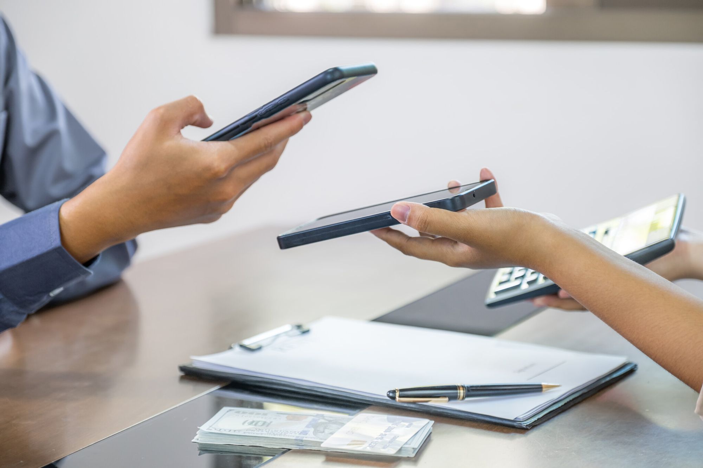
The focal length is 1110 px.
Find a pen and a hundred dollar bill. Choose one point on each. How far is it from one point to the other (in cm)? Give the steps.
Pen: at (463, 392), depth ~ 76.8 cm
Hundred dollar bill: at (310, 433), depth ~ 73.7 cm
Difference in the image plane ~ 10.7 cm
Depth difference = 76.8 - 73.7 = 3.1 cm
Total distance = sqrt(difference in the image plane**2 + depth difference**2) = sqrt(10.7**2 + 3.1**2) = 11.1 cm
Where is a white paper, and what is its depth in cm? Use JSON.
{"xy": [417, 362], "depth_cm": 84.8}
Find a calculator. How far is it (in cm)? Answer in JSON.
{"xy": [611, 234], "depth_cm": 95.9}
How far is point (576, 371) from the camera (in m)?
0.816
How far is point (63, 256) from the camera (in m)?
0.867
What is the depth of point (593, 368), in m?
0.823
